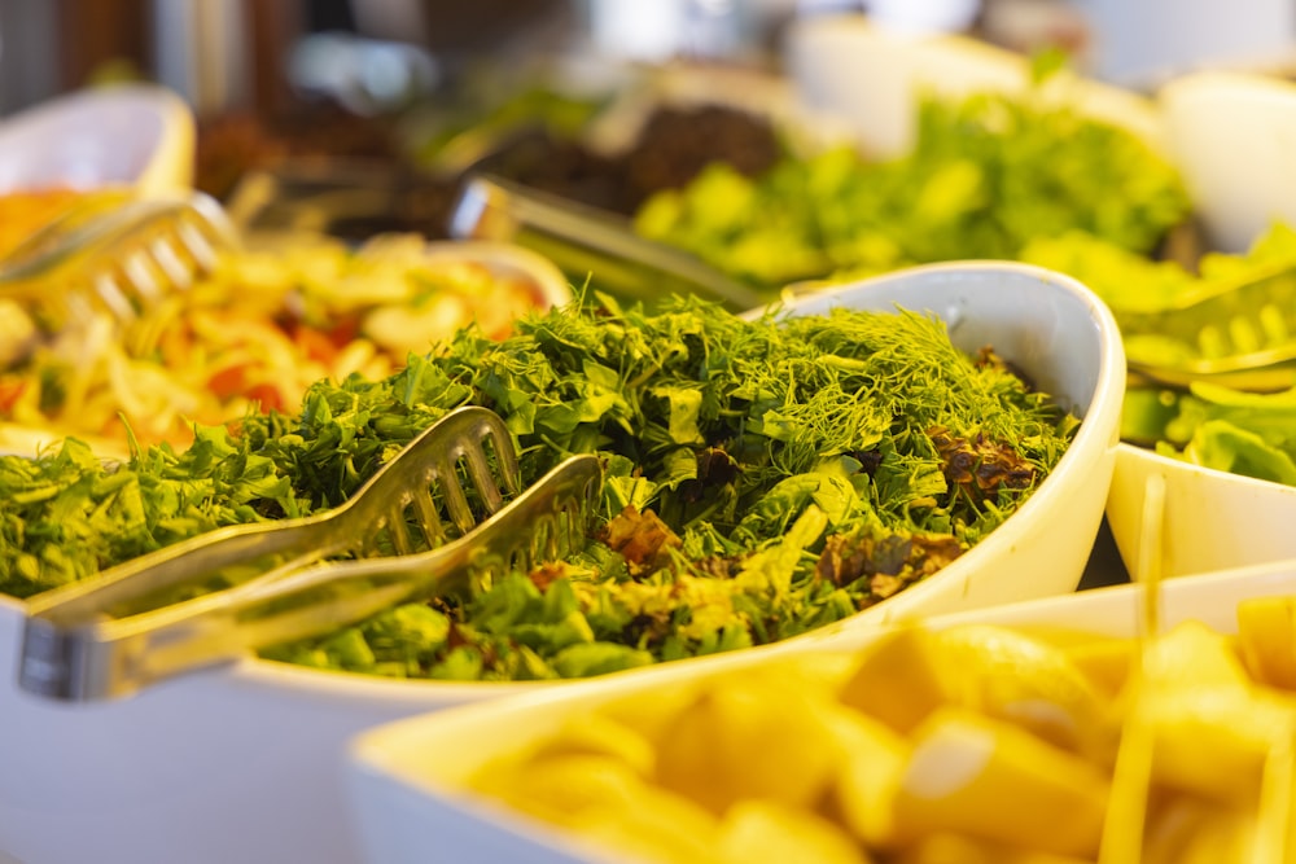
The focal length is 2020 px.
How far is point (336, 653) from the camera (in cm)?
62.2
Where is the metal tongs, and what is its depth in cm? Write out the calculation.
Position in the image: (309, 568)
Endpoints: (18, 676), (599, 464)
Apparent size = sqrt((599 - 18)**2 + (676 - 464)**2) = 618 px
Actual size ~ 19.0 cm
Depth = focal length * actual size / apparent size = 2020 * 19.0 / 618 = 62.1 cm
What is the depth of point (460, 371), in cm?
79.2
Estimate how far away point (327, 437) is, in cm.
75.4
